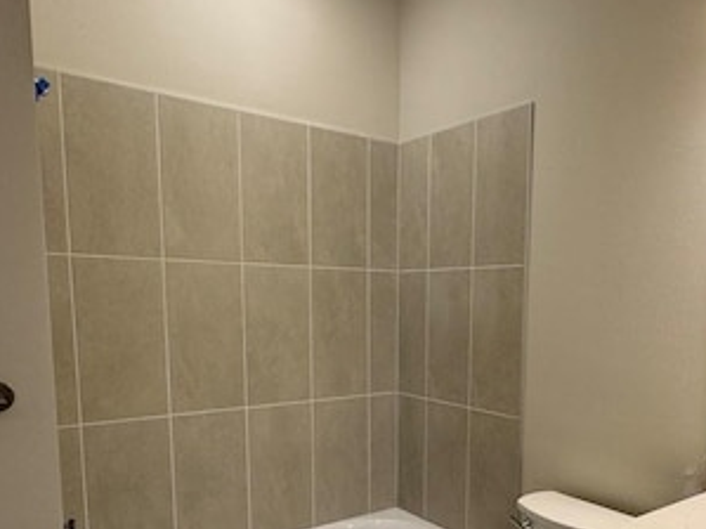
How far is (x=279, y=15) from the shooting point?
245 centimetres

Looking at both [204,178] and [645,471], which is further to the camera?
[204,178]

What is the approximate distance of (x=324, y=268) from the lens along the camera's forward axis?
247 cm

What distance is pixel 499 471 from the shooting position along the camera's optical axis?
209 cm

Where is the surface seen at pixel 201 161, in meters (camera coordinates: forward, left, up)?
(2.26, 0.47, 0.31)

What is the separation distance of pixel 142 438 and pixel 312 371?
644 mm

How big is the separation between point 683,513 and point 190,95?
1.94 meters

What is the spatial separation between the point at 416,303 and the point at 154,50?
3.98ft

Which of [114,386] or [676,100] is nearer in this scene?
[676,100]

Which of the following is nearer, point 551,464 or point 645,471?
point 645,471

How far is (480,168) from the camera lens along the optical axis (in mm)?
2239

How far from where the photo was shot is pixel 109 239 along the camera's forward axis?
2095 mm

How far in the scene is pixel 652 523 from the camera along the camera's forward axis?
47.6 inches

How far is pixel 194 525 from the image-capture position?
7.09ft

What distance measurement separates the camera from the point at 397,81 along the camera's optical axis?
270 centimetres

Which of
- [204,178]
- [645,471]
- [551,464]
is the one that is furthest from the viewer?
[204,178]

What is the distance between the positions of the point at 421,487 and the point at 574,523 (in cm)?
97

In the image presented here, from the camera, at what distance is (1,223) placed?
45.1 inches

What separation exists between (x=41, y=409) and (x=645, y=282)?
1.46 meters

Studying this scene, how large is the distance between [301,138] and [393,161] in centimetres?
41

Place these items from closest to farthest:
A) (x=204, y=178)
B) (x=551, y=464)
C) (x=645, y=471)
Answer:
(x=645, y=471) < (x=551, y=464) < (x=204, y=178)

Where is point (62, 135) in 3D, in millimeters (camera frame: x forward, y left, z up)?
(2049, 809, 337)

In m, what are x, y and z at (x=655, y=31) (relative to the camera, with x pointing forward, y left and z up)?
(1.71, -0.82, 0.61)
